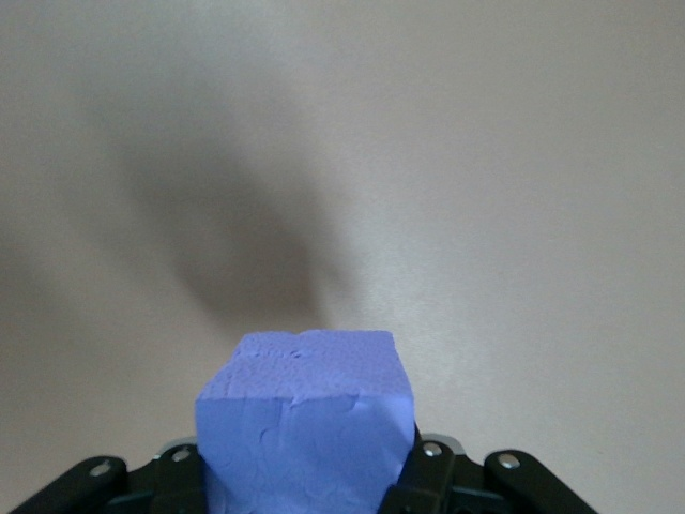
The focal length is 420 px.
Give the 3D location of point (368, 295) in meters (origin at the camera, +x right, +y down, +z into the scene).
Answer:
(0.015, 0.023, 0.268)

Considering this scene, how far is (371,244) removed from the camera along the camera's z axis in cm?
26.5

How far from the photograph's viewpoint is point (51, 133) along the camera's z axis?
24.7 centimetres

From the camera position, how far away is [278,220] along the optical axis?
10.23 inches

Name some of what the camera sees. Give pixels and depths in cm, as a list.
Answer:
- purple block [305,422]: 10.7 cm

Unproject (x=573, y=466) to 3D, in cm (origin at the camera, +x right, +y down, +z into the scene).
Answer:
(16.0, 14.5, 28.7)

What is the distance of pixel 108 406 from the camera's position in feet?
0.868

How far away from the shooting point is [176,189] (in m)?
0.254

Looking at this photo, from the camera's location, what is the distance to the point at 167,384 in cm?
26.6

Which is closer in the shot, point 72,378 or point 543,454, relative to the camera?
point 72,378

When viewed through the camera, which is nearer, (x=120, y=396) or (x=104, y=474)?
(x=104, y=474)

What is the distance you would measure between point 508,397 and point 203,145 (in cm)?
25.8

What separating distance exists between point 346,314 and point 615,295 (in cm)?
18.3

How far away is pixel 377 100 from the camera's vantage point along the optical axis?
0.840ft

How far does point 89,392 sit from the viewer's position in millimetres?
263

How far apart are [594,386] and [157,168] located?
32.1 centimetres

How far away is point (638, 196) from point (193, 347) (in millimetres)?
307

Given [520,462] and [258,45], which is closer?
[520,462]
